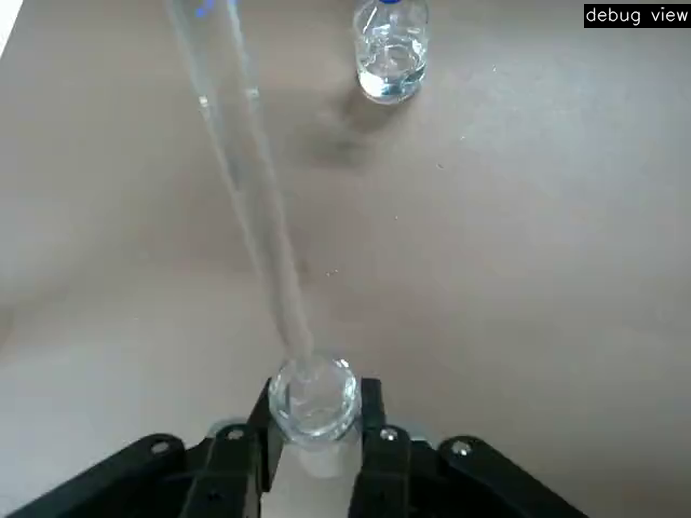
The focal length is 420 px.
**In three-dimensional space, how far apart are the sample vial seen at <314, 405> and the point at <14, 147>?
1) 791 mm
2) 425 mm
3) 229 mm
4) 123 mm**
2

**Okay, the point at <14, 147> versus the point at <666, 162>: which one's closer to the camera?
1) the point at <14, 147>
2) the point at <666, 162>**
2

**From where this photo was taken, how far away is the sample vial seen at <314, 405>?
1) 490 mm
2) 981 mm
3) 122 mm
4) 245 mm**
3

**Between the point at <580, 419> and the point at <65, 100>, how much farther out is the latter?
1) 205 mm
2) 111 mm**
2

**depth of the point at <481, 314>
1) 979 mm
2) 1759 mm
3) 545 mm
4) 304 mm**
4

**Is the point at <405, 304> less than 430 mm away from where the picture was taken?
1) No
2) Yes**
2

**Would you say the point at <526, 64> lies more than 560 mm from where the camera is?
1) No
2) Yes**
1

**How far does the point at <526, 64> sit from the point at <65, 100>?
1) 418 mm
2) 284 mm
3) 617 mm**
1

